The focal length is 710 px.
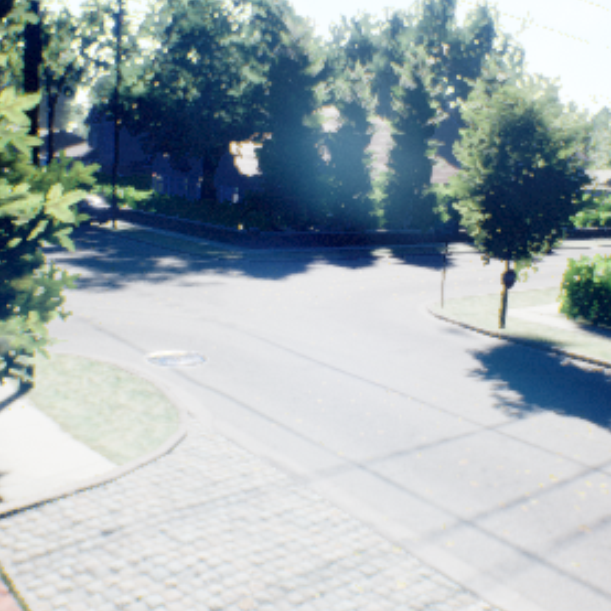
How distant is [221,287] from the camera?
22144 millimetres

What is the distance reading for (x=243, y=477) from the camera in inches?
353

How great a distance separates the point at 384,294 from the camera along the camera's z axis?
2243 cm

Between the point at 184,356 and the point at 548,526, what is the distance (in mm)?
8204

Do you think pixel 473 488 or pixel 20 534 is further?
pixel 473 488

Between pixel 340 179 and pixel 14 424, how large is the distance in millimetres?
27411

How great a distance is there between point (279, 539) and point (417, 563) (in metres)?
1.44

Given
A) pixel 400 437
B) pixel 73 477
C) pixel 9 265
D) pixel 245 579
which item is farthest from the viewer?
pixel 400 437

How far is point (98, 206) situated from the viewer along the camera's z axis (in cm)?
3705

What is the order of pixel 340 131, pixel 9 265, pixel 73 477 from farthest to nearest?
pixel 340 131 > pixel 73 477 > pixel 9 265

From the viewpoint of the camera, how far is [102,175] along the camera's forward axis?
5951 centimetres

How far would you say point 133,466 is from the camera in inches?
355

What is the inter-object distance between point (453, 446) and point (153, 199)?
32567 millimetres

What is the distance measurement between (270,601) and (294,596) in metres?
0.22

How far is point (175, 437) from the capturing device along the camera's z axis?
9.97 meters

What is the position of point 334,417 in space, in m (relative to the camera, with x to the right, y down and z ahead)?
(0.48, 1.71, 11.23)

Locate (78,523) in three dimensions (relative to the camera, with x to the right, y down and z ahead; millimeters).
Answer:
(-2339, 2235, 7774)

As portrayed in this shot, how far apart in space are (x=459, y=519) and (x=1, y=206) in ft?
19.9

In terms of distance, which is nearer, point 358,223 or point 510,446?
point 510,446

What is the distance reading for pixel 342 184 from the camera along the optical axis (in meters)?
36.1

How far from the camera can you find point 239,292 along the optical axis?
2154cm

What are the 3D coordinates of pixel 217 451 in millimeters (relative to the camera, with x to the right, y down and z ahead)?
(-1147, 1902, 9751)

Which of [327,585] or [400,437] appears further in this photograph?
[400,437]
